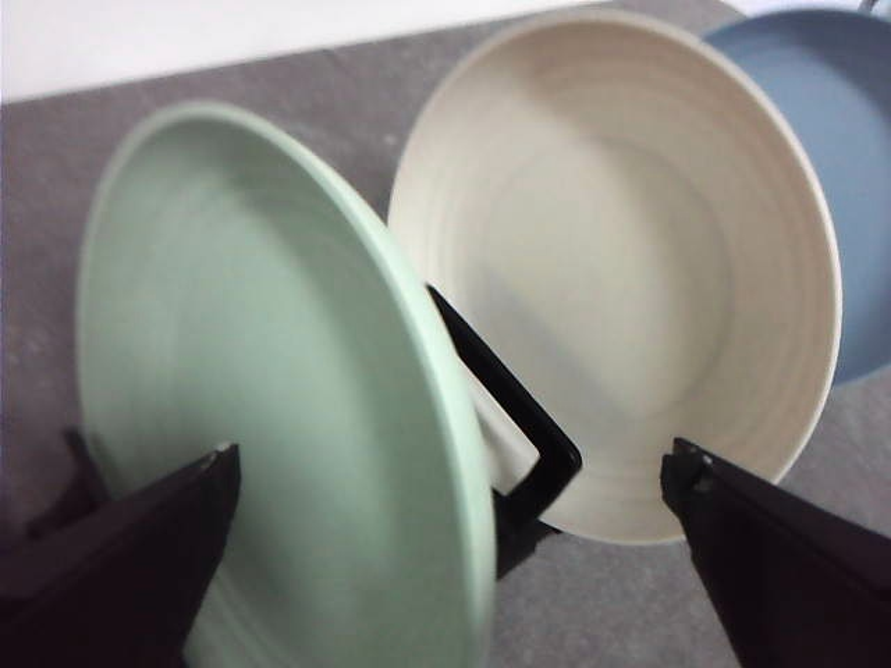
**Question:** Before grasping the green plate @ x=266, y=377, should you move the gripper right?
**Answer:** No.

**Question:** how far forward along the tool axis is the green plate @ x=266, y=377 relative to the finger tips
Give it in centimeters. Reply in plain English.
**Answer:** Around 6.9cm to go.

